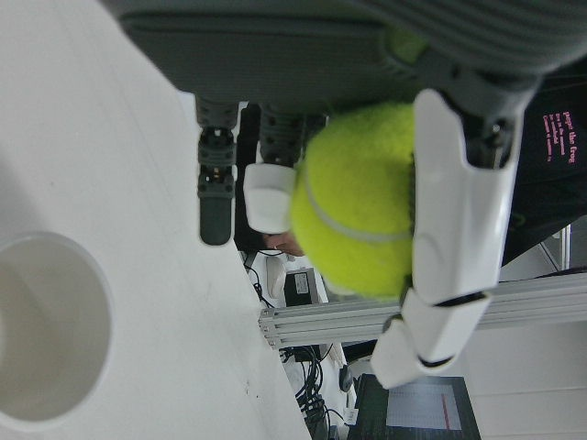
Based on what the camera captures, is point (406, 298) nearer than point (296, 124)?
Yes

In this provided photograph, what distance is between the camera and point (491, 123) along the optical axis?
0.074m

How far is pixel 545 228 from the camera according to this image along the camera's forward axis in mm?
820

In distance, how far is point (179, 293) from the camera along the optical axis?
1.594ft

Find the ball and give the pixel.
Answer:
(359,201)

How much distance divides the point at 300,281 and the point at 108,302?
871 mm

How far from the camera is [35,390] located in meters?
0.238

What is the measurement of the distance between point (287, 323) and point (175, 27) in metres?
0.638

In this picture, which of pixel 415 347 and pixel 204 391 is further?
pixel 204 391

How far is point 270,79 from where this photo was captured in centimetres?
9.2

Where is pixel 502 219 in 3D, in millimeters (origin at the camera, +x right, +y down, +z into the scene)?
(41, 0, 83)

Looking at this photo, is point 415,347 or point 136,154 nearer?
point 415,347

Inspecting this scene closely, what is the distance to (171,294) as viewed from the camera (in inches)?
18.48

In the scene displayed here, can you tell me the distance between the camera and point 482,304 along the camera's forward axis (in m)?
0.094

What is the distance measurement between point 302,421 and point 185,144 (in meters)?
0.572

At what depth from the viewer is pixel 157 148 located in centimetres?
49.2

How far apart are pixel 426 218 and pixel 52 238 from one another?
0.668 ft

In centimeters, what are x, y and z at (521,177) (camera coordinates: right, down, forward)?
(43.5, -7.9, 81.4)
